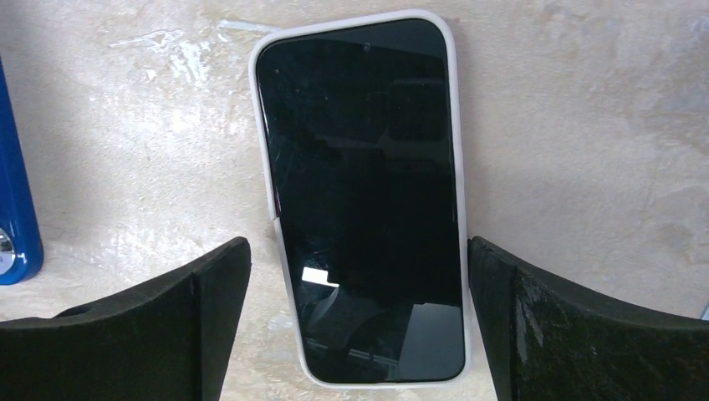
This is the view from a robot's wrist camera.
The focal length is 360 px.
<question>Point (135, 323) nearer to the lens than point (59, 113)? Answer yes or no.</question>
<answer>yes</answer>
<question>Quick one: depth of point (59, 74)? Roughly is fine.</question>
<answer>155 millimeters</answer>
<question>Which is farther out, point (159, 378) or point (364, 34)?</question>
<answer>point (364, 34)</answer>
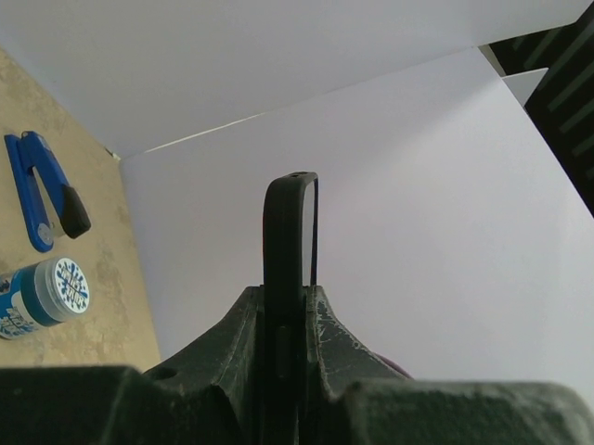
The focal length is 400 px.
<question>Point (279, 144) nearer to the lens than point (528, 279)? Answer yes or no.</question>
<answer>no</answer>
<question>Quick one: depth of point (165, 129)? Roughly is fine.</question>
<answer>877 millimeters</answer>
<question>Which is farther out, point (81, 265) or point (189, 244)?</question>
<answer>point (189, 244)</answer>
